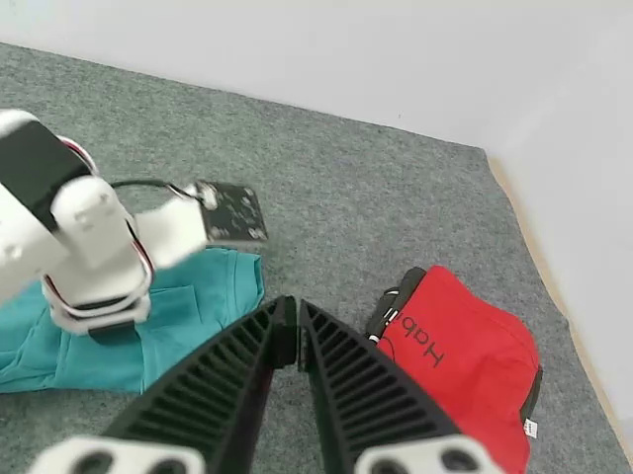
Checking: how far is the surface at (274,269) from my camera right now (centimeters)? 43.4 centimeters
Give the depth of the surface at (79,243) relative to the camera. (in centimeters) 18.7 centimeters
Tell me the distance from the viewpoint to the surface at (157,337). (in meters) 0.339 meters
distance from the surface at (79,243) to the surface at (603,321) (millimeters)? 549 millimeters
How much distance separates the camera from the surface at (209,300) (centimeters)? 37.0 centimeters
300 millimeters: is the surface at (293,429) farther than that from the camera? yes
